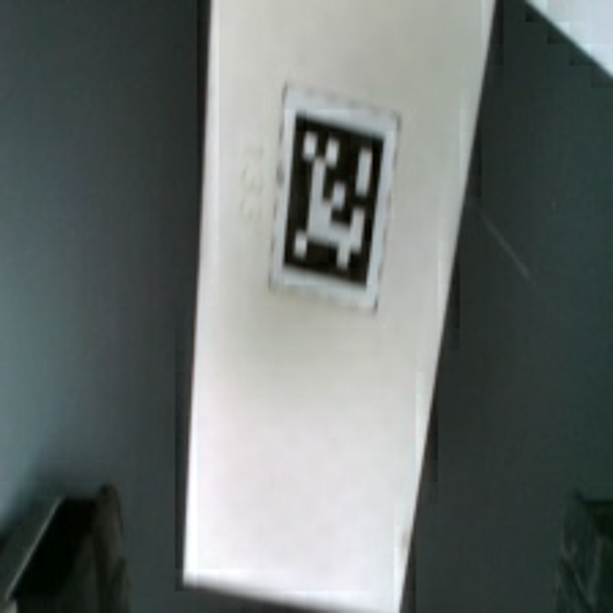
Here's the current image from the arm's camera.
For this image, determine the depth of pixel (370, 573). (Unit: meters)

~0.118 metres

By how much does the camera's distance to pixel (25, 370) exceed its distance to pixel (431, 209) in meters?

~0.038 metres

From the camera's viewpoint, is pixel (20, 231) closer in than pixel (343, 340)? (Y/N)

N

